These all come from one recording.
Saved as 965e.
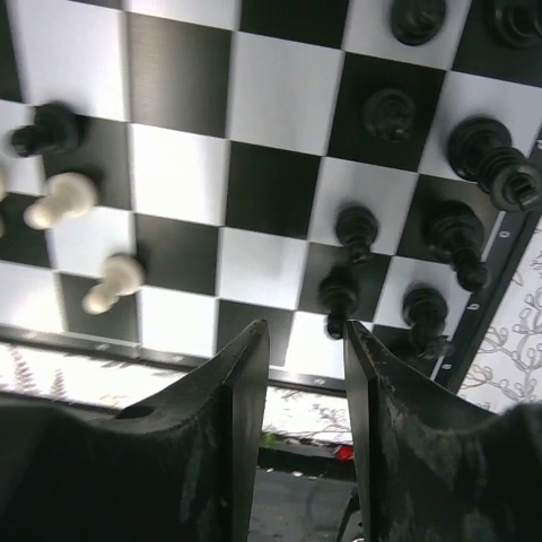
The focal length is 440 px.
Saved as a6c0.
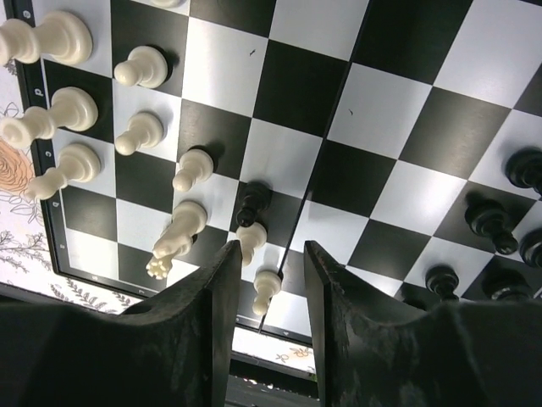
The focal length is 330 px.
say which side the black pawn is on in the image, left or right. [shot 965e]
left
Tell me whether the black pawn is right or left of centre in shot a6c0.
right
